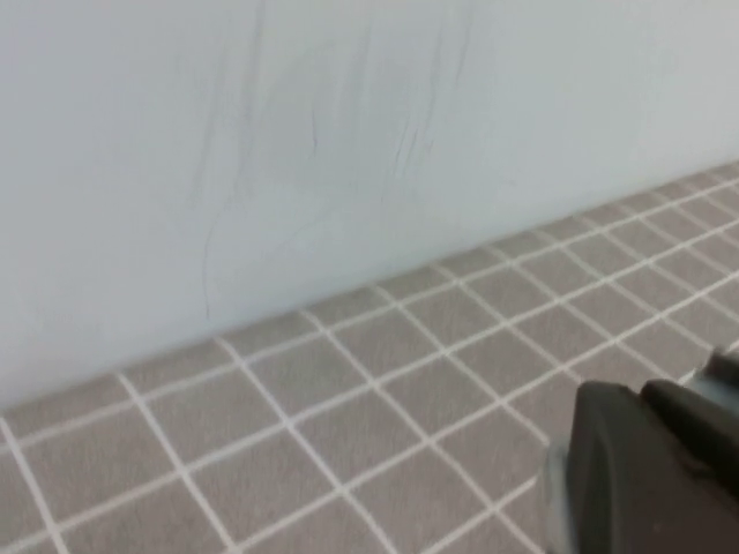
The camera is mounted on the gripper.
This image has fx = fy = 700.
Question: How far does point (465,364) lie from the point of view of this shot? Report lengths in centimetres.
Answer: About 34.5 centimetres.

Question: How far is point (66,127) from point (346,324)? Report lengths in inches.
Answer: Around 6.5 inches.

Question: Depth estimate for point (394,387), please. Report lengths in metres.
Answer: The camera is 0.323 metres from point (394,387).

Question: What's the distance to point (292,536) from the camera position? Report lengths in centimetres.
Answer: 25.4 centimetres from the camera.

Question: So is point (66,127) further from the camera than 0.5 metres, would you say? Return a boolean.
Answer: false

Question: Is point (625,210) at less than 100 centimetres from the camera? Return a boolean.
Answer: true

